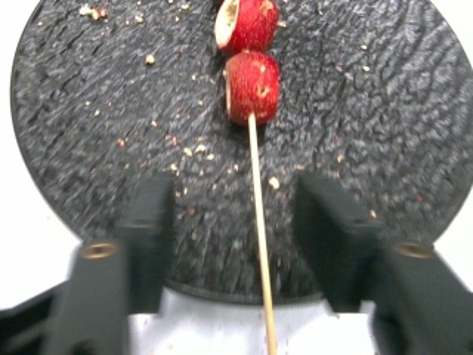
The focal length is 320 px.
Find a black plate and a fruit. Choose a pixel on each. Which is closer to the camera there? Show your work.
Black plate: at (376, 126), depth ≈ 14.7 cm
Fruit: at (252, 70), depth ≈ 11.9 cm
Depths: 11.9 < 14.7
Closer to the camera: fruit
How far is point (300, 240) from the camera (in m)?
0.100
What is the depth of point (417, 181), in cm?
13.1
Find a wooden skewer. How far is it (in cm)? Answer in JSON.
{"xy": [266, 298], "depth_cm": 10.5}
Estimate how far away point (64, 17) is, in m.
0.153
